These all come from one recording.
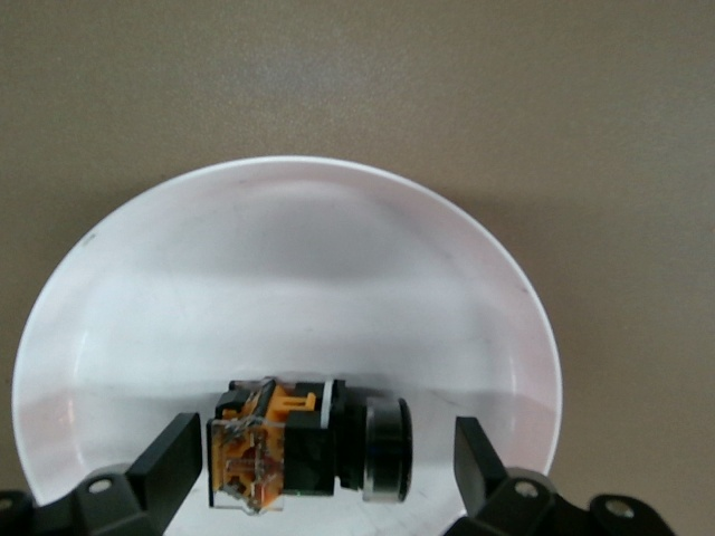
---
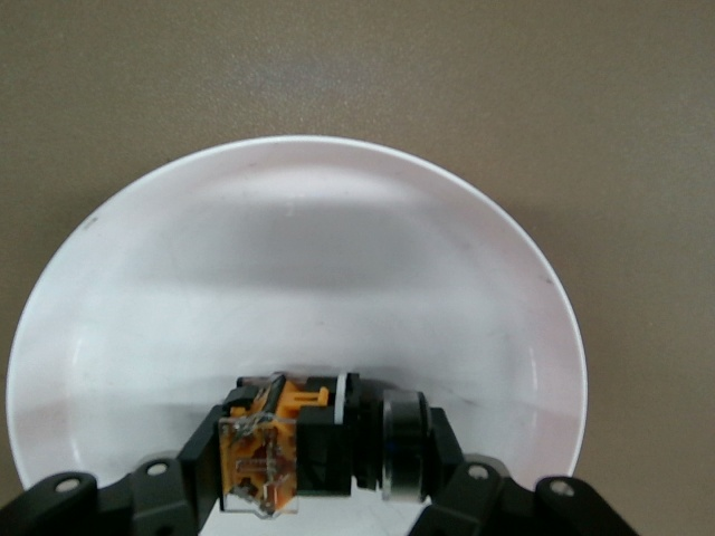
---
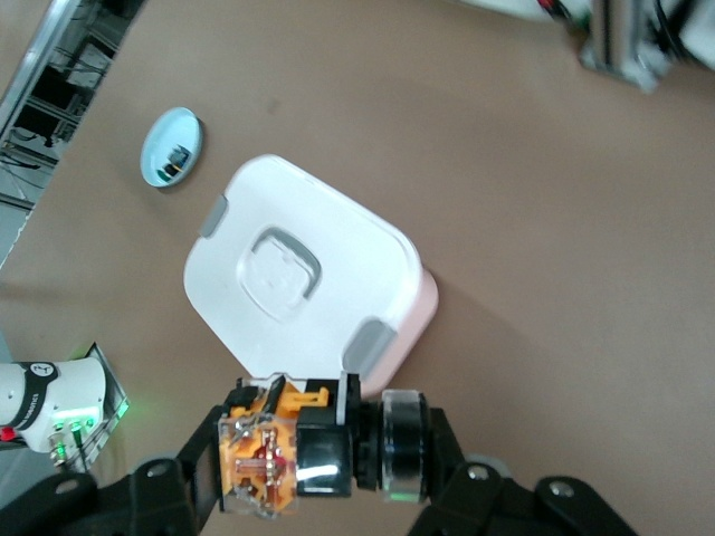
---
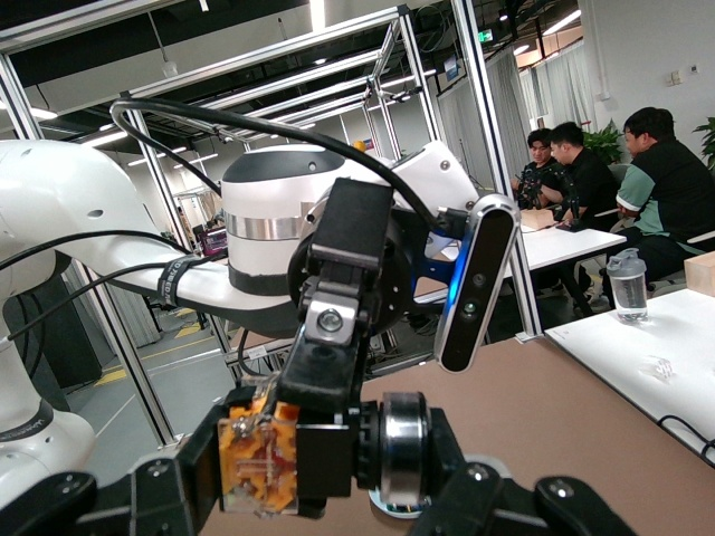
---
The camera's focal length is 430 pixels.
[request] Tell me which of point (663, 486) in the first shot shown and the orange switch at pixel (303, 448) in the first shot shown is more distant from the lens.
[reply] Point (663, 486) in the first shot shown, by depth.
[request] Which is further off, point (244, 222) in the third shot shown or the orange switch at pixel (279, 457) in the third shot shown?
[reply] Farther: point (244, 222) in the third shot shown
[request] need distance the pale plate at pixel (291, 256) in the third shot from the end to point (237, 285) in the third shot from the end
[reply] Roughly 2.1 centimetres.
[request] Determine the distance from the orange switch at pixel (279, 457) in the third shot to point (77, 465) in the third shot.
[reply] They're about 98.1 centimetres apart.
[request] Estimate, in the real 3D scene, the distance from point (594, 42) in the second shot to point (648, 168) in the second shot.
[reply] ~4.6 centimetres
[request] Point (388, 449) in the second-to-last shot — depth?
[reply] 13.1 centimetres from the camera.
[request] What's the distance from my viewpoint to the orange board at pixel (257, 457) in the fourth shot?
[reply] 12.8 centimetres, roughly.
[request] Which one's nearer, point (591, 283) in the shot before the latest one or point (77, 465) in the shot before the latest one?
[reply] Going with point (591, 283) in the shot before the latest one.
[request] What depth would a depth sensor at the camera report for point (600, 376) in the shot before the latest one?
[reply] I'd estimate 46.8 centimetres.
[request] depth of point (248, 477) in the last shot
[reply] The camera is 12.9 centimetres from point (248, 477) in the last shot.
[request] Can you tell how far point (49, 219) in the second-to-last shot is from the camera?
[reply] The depth is 119.2 centimetres.
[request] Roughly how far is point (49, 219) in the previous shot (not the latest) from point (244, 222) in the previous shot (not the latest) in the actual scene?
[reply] Looks like 94.2 centimetres.
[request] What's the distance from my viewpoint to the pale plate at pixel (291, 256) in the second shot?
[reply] Close to 14.5 centimetres.
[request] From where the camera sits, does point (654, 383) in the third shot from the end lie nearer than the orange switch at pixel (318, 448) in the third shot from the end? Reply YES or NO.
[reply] NO
